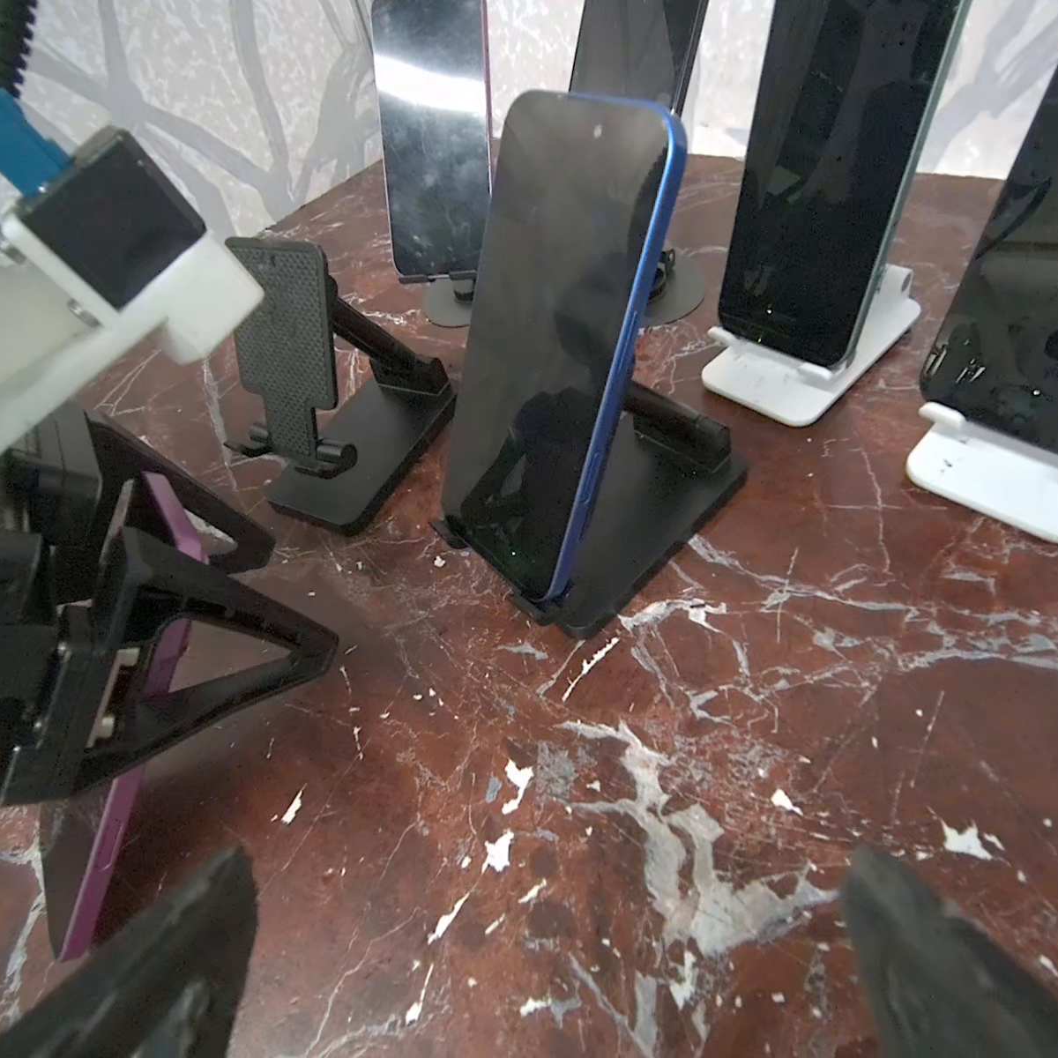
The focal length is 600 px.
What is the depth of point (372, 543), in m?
0.306
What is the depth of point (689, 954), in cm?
17.4
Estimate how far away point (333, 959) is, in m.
0.192
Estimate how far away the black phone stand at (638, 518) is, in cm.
25.8
